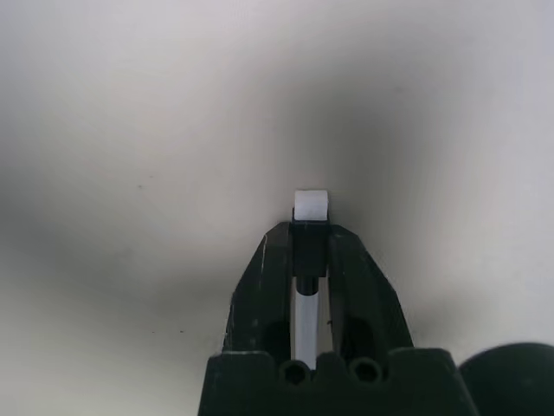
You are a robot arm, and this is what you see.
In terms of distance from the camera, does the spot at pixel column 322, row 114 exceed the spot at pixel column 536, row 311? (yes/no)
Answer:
no
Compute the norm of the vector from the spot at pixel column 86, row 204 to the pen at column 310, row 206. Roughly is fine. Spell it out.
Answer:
eight centimetres
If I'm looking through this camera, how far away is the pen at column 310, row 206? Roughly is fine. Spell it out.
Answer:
twelve centimetres
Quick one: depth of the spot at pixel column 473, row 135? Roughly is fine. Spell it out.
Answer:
ten centimetres
